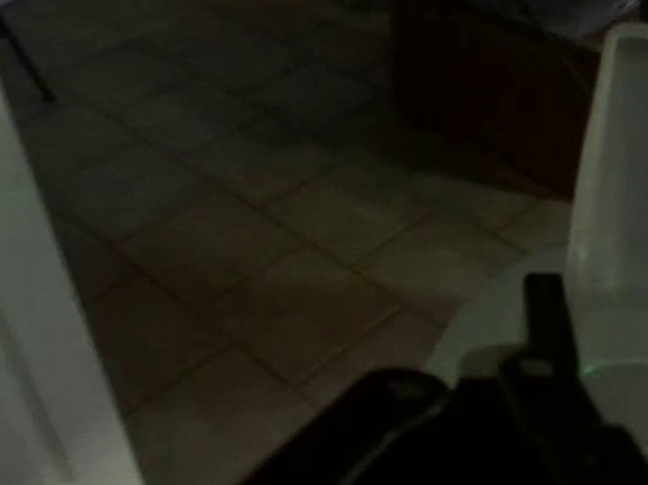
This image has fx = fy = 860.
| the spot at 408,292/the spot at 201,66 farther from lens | the spot at 201,66 |
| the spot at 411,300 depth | 7.1 ft |
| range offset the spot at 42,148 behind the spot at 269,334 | 2.5 ft |
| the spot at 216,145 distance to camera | 9.2 ft |
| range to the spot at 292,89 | 10.0 ft |
